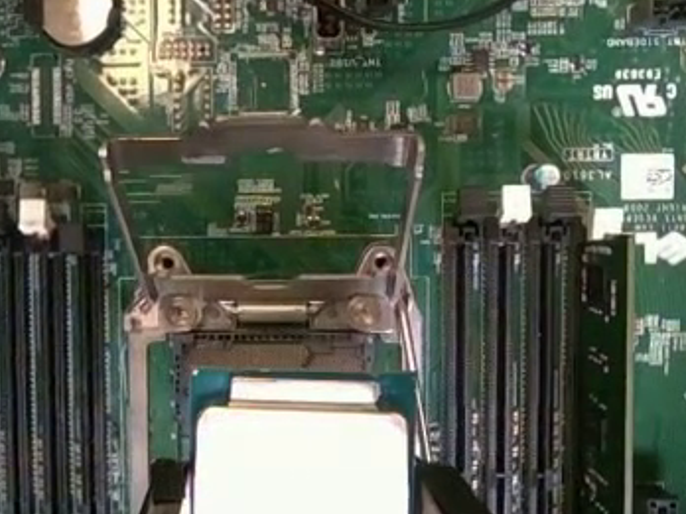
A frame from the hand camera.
Prompt: Now find how far the spot at pixel (205, 20) is from the spot at pixel (308, 164). I need it in inches. Just the number.
Response: 1.8

Prompt: Now find how far the socket at (276, 353) is from the spot at pixel (539, 105). I need it in inches. Just the number.
Response: 3.6

Prompt: Now find how far the spot at pixel (343, 193) is from the motherboard at (205, 30). I need it in inches. Just the number.
Response: 2.2

Prompt: Now find how far the spot at pixel (225, 42) is from the spot at pixel (225, 306). I need it in inches. Just the number.
Response: 2.7

